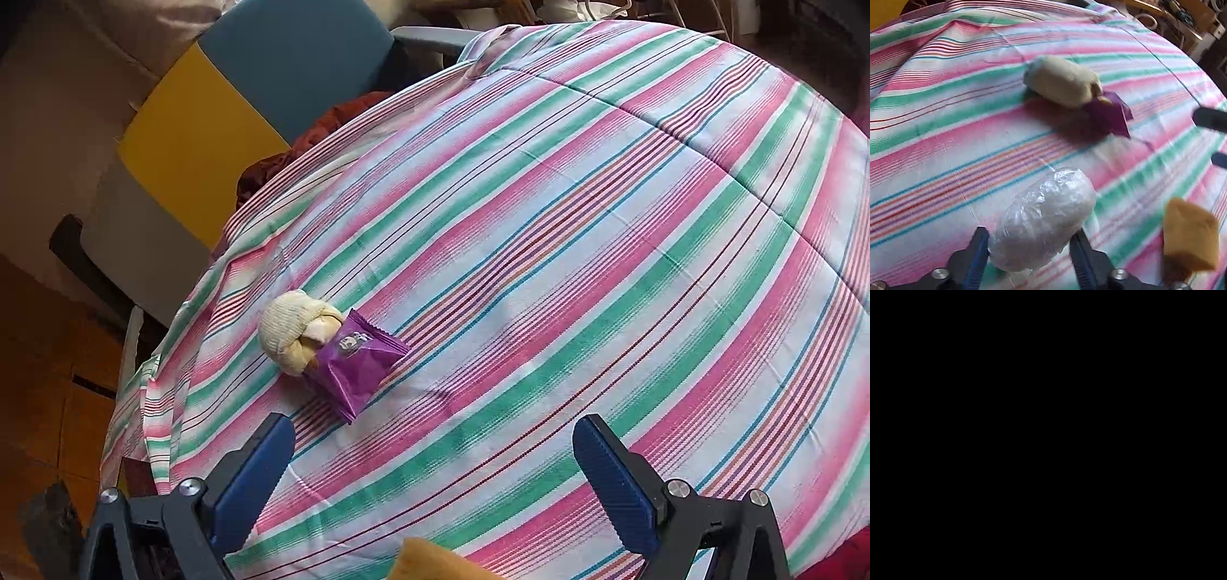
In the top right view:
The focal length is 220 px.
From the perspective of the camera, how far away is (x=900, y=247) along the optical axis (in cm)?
11.1

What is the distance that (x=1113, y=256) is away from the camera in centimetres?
15.3

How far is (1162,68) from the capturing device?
0.39 m

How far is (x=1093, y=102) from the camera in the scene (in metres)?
0.21

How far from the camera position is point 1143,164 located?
21.9 centimetres

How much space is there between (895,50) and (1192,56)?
7.629 feet

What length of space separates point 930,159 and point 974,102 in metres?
0.07

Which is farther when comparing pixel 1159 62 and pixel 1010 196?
pixel 1159 62

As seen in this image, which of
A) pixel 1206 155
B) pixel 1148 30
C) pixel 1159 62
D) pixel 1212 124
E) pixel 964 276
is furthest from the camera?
pixel 1148 30

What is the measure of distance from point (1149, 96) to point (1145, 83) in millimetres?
31

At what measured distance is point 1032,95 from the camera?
22.9 cm

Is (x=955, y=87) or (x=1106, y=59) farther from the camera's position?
(x=1106, y=59)

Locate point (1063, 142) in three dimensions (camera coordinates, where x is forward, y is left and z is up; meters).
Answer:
(0.206, -0.015, 0.003)

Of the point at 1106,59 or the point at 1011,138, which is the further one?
the point at 1106,59

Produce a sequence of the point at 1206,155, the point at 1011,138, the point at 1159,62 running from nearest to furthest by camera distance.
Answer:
the point at 1011,138
the point at 1206,155
the point at 1159,62

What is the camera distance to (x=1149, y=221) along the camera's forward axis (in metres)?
0.18

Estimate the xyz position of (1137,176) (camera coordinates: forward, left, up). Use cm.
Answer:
(20.7, -9.1, -3.0)

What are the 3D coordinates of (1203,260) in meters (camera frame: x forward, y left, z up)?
(0.129, -0.134, -0.090)

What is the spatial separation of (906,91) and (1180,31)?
176.7 cm

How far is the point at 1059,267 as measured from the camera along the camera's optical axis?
0.452 feet

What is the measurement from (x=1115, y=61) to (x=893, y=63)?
0.33 meters

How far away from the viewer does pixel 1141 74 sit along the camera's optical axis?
34.1cm

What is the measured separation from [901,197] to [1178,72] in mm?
543
